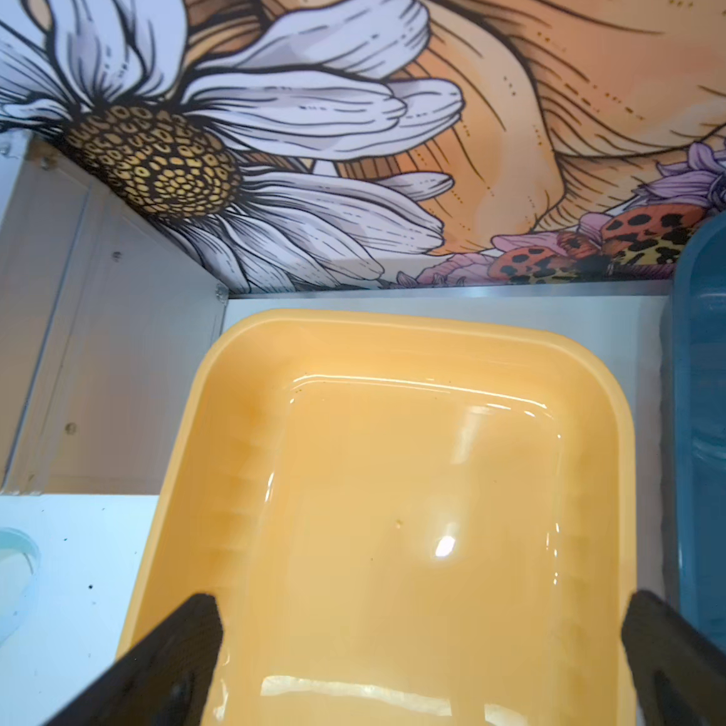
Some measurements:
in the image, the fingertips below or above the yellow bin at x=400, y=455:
below
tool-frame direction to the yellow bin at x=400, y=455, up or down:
down
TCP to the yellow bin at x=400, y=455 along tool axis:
16.9 cm
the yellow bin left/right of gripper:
left
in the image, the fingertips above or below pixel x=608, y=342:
below
